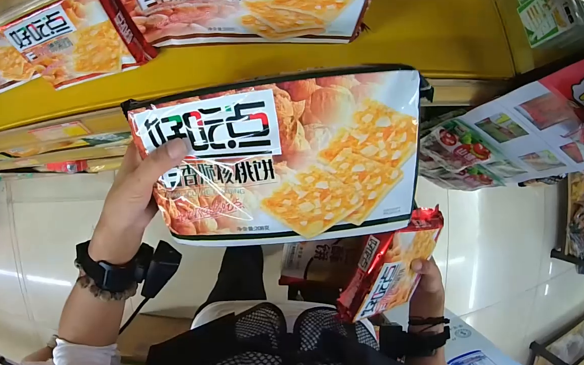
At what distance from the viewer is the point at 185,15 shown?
0.247m

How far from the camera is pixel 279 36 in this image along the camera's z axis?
28.7 centimetres

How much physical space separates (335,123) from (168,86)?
0.620 ft

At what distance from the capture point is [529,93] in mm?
258

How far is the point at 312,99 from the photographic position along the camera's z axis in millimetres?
199

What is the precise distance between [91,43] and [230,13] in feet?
0.462

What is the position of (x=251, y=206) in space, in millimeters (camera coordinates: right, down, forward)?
(-31, 19, 241)

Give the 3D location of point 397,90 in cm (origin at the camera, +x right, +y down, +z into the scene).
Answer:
(7.1, -5.9, 19.1)

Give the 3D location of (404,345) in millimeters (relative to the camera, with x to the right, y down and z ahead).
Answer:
(173, 240, 394)

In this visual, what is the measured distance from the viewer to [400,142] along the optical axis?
0.211 metres

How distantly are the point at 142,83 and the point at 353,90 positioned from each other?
0.226 meters

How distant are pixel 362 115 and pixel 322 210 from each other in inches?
3.21

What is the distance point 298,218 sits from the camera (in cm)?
24.6

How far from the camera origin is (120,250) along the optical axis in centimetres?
25.7

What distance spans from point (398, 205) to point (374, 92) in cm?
9.8

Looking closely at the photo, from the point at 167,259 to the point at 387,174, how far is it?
22.9 centimetres

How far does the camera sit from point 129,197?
0.229 m

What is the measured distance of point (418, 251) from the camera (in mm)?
351
